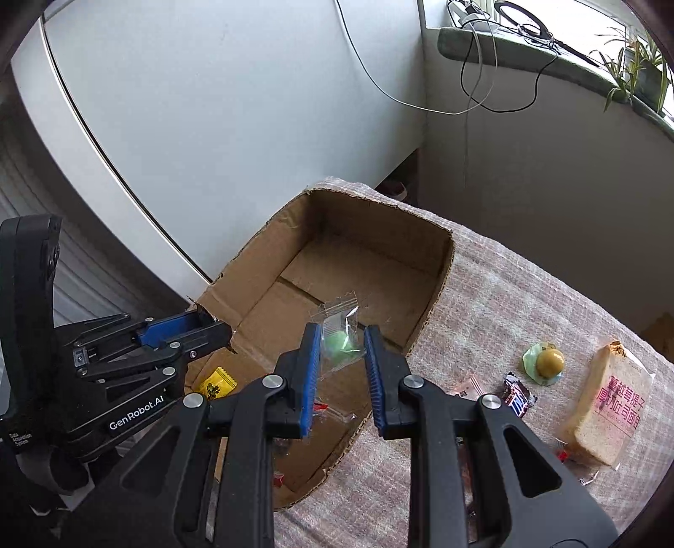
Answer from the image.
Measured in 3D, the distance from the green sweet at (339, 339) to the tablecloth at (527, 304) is 20.3 cm.
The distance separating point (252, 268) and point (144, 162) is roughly 16.0 cm.
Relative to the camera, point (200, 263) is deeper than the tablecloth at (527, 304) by 8.4 cm.
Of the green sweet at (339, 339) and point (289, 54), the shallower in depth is the green sweet at (339, 339).
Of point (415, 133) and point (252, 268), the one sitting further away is point (415, 133).
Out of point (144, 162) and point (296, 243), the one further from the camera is point (296, 243).
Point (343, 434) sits 17.8 cm from the camera.
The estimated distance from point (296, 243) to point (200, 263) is 12.8 cm.
